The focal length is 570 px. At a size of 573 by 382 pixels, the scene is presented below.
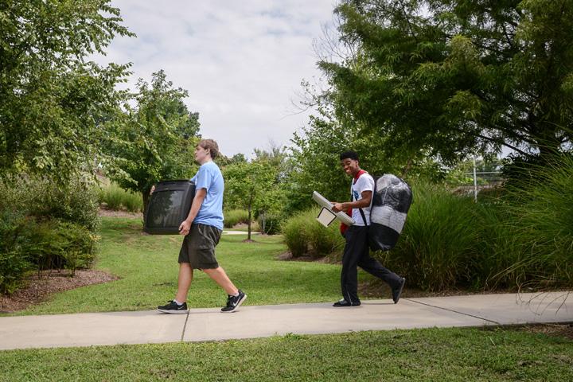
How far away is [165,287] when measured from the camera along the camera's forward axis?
10.1m

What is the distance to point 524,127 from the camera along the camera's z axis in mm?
11719

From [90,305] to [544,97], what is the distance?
8460 mm

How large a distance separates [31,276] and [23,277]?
2101 millimetres

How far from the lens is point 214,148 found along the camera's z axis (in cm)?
662

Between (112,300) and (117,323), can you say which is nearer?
(117,323)

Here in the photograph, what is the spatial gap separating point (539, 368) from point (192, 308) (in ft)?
14.6

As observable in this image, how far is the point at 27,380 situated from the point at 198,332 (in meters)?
1.76

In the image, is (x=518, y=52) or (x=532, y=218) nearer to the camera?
(x=532, y=218)

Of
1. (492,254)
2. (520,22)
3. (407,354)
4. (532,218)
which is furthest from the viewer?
(520,22)

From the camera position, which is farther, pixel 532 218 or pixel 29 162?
pixel 29 162

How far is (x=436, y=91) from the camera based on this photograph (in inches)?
422

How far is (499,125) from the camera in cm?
1157

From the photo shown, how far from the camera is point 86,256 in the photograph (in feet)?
43.3

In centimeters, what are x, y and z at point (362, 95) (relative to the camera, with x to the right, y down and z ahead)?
(148, -185, 1098)

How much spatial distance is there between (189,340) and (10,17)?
6888 millimetres

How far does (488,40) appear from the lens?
11695mm

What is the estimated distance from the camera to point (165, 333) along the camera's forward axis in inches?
207

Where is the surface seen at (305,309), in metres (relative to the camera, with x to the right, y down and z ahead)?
(0.23, 1.38, 6.55)

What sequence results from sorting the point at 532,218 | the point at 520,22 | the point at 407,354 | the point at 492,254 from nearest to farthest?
the point at 407,354
the point at 532,218
the point at 492,254
the point at 520,22

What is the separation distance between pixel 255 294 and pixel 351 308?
241 centimetres

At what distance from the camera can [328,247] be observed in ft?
56.8

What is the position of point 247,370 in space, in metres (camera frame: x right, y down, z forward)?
(-0.28, 1.25, 3.95)
